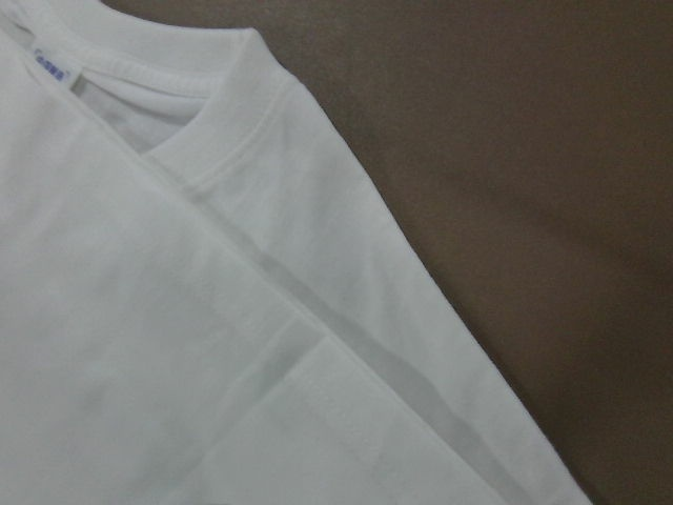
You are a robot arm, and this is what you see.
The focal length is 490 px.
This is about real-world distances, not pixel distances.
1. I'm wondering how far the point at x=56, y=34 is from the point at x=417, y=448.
about 0.221 m
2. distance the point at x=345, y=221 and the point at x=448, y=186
about 0.037 m
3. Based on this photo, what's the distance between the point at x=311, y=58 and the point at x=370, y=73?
about 0.024 m
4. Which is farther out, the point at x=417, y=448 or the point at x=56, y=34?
the point at x=56, y=34
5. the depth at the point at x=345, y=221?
about 0.171 m
